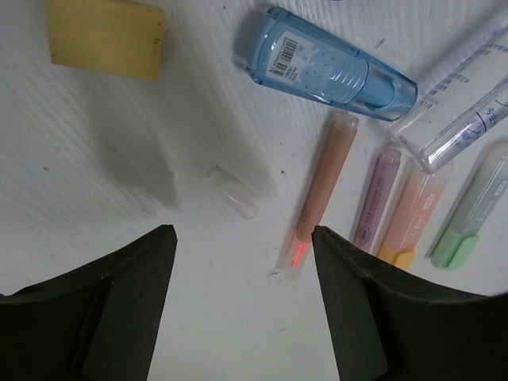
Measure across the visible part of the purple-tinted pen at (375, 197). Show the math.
True size ≈ 1.2 cm
Edge pixels: (366, 194), (387, 201)
Apparent size = √((387 - 366)² + (201 - 194)²) = 22 px
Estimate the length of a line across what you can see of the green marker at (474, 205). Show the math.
True size ≈ 2.1 cm
Edge pixels: (462, 199), (489, 213)
Apparent size = √((489 - 462)² + (213 - 199)²) = 30 px
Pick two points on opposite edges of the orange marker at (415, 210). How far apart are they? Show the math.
True size ≈ 2.3 cm
Edge pixels: (398, 202), (429, 216)
Apparent size = √((429 - 398)² + (216 - 202)²) = 34 px
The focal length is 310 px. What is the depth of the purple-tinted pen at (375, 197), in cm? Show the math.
Depth = focal length × true size / apparent size = 310 × 1.2 / 22 = 16.9 cm
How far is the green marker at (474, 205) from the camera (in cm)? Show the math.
Depth = focal length × true size / apparent size = 310 × 2.1 / 30 = 21.7 cm
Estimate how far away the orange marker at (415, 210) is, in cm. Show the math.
Depth = focal length × true size / apparent size = 310 × 2.3 / 34 = 21.0 cm
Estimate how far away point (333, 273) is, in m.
0.108
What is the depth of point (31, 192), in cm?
13.1
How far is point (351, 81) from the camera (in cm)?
12.3
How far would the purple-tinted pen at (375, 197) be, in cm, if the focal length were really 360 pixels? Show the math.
Depth = focal length × true size / apparent size = 360 × 1.2 / 22 = 19.6 cm
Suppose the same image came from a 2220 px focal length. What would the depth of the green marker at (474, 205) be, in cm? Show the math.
Depth = focal length × true size / apparent size = 2220 × 2.1 / 30 = 155.4 cm
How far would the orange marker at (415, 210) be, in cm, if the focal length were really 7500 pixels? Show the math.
Depth = focal length × true size / apparent size = 7500 × 2.3 / 34 = 507.4 cm
